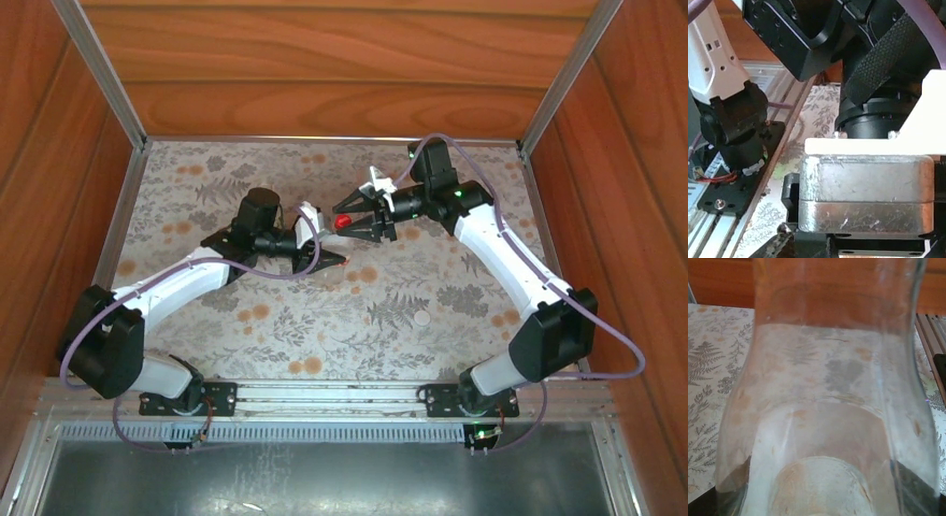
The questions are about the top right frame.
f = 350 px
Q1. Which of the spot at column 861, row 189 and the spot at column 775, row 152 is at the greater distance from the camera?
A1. The spot at column 775, row 152

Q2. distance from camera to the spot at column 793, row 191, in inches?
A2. 6.6 inches

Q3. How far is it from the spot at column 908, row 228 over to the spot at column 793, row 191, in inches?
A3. 3.2 inches

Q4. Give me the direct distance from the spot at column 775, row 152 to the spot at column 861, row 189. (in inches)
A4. 19.7 inches

